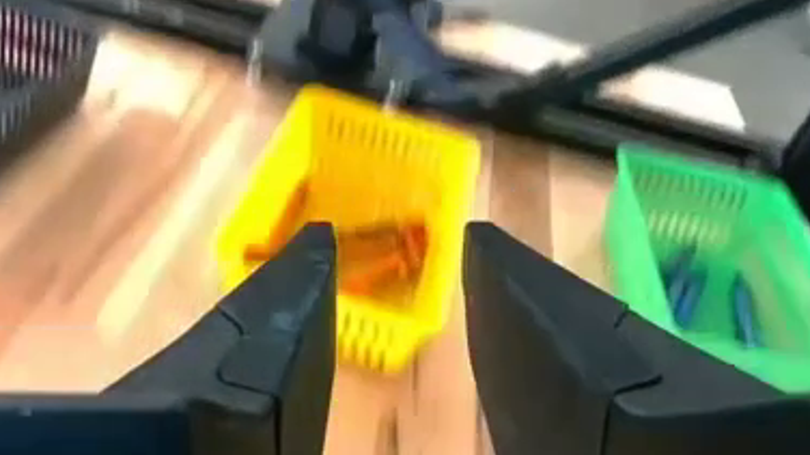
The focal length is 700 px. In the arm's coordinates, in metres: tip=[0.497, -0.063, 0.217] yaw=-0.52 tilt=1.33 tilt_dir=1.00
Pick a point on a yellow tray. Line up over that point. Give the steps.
Yellow tray: at (384, 162)
Spot straight below the gripper: below the picture
Offset right in the picture ~ 0.049 m
Offset up in the picture ~ 0.276 m
Picture right, in the arm's axes = (cos(yaw), sin(yaw)) = (cos(-0.52), sin(-0.52)) = (0.868, -0.497)
Picture up, in the arm's axes = (-sin(yaw), cos(yaw)) = (0.497, 0.868)
Move = offset right * picture right + offset up * picture up = 0.049 * (0.868, -0.497) + 0.276 * (0.497, 0.868) = (0.180, 0.215) m
Goal = tip + move = (0.497, -0.063) + (0.180, 0.215) = (0.677, 0.152) m
Distance to move = sqrt(0.180**2 + 0.215**2) = 0.280 m
Already lined up (within 0.02 m)? 0.280 >= 0.02, so no
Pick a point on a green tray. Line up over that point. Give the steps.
Green tray: at (709, 208)
Spot straight below the gripper: below the picture
Offset right in the picture ~ 0.266 m
Offset up in the picture ~ 0.271 m
Picture right, in the arm's axes = (cos(yaw), sin(yaw)) = (cos(-0.52), sin(-0.52)) = (0.868, -0.497)
Picture up, in the arm's axes = (-sin(yaw), cos(yaw)) = (0.497, 0.868)
Move = offset right * picture right + offset up * picture up = 0.266 * (0.868, -0.497) + 0.271 * (0.497, 0.868) = (0.366, 0.103) m
Goal = tip + move = (0.497, -0.063) + (0.366, 0.103) = (0.863, 0.040) m
Distance to move = sqrt(0.366**2 + 0.103**2) = 0.380 m
Already lined up (within 0.02 m)? 0.380 >= 0.02, so no
